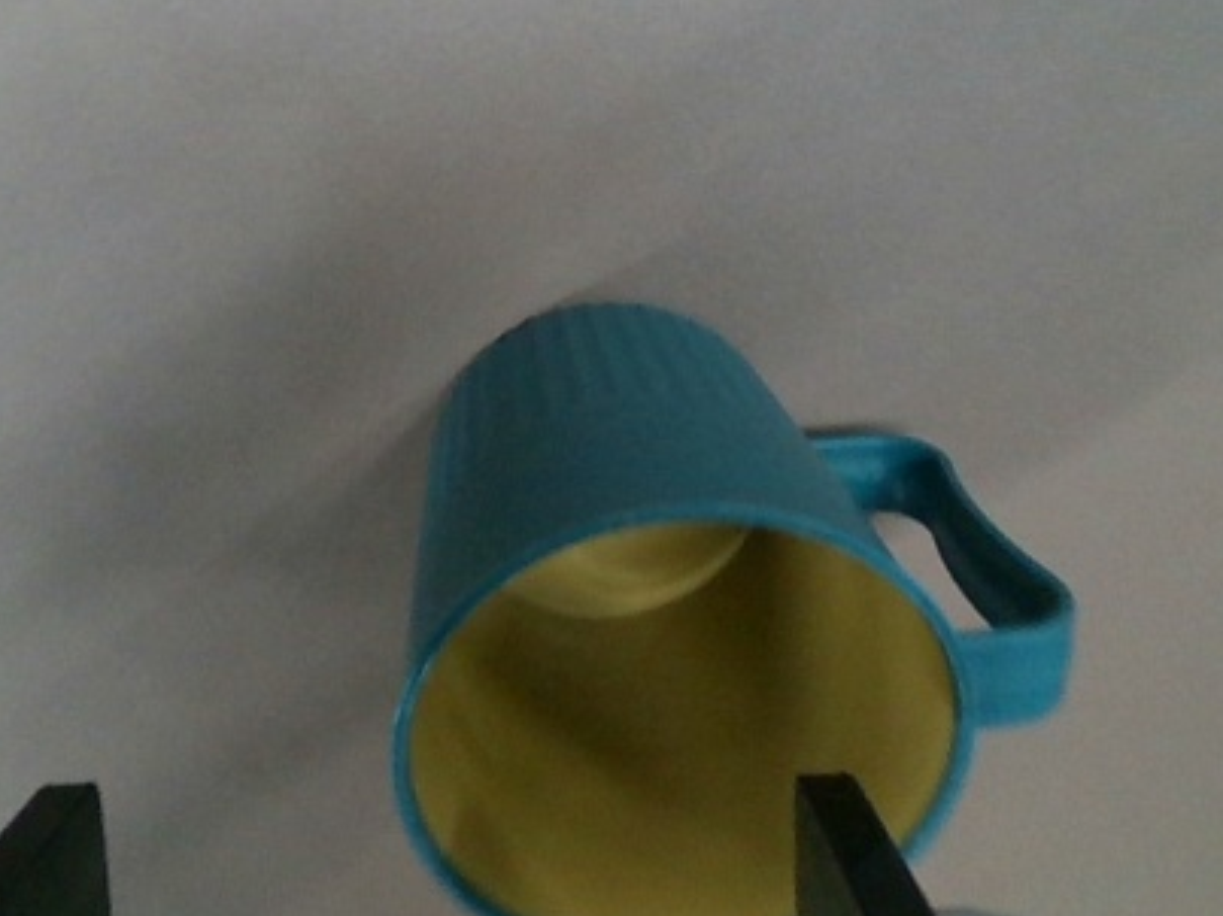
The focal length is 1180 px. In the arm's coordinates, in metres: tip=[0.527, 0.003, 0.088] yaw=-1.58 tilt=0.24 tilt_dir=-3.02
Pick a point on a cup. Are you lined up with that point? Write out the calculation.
Cup: at (669, 620)
Where the gripper would land: (463, 489)
Offset right in the image ≈ 0.044 m
Offset up in the image ≈ -0.030 m
Image right, in the arm's axes = (cos(yaw), sin(yaw)) = (cos(-1.58), sin(-1.58)) = (-0.009, -1.000)
Image up, in the arm's axes = (-sin(yaw), cos(yaw)) = (1.000, -0.009)
Move = offset right · image right + offset up · image up = 0.044 · (-0.009, -1.000) + (-0.030) · (1.000, -0.009) = (-0.030, -0.044) m
Target = tip + move = (0.527, 0.003) + (-0.030, -0.044) = (0.497, -0.041) m
Length of the move = √((-0.030)² + (-0.044)²) = 0.053 m
Lined up (within 0.02 m)? 0.053 ≥ 0.02, so no
